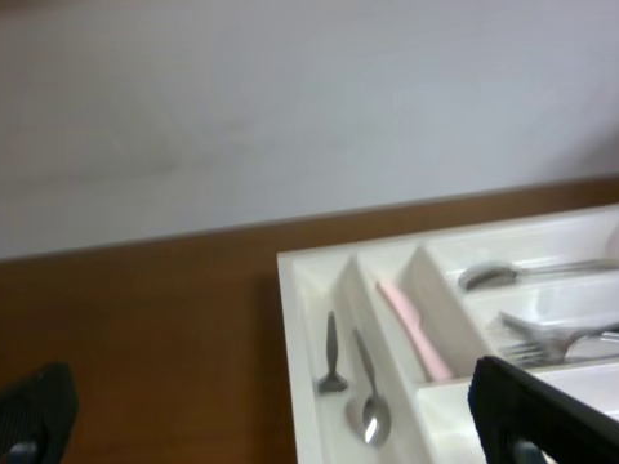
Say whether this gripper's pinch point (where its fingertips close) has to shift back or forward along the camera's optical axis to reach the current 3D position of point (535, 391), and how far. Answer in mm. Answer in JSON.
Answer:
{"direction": "back", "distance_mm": 17}

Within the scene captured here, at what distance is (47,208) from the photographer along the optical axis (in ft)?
2.06

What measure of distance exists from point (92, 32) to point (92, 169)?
0.19 meters

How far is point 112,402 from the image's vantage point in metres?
0.40

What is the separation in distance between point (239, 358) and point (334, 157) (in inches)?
13.77

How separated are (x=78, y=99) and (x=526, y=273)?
630 millimetres

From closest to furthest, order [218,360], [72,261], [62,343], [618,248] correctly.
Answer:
[218,360] < [62,343] < [618,248] < [72,261]

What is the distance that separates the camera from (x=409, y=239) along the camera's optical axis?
51.9 centimetres

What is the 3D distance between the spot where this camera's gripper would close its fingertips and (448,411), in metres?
0.29

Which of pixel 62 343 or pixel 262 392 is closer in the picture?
pixel 262 392

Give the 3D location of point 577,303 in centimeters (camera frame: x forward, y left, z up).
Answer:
(43.9, -26.7, -7.2)

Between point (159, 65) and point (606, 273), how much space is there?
0.58 m

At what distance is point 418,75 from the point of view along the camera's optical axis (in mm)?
613

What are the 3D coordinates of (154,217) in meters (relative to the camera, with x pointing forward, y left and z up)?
(0.660, 0.252, 0.024)

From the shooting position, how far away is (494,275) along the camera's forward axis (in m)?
0.51

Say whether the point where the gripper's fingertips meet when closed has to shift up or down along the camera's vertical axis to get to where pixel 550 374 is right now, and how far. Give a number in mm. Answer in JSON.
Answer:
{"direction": "down", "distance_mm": 78}

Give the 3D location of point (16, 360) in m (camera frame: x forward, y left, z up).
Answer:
(0.458, 0.342, -0.150)

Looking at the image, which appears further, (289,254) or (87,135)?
(87,135)

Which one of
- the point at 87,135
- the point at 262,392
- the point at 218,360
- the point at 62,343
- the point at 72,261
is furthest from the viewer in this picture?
the point at 72,261

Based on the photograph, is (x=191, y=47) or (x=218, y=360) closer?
(x=218, y=360)

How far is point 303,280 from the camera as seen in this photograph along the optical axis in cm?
50.5

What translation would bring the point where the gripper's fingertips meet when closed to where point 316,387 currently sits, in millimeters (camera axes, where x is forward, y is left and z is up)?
(300, -15, -112)

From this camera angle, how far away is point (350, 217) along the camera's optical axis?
0.68m

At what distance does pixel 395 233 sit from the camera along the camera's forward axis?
2.047ft

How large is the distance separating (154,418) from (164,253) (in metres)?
0.30

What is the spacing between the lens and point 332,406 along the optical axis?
14.84 inches

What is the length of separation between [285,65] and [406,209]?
0.950ft
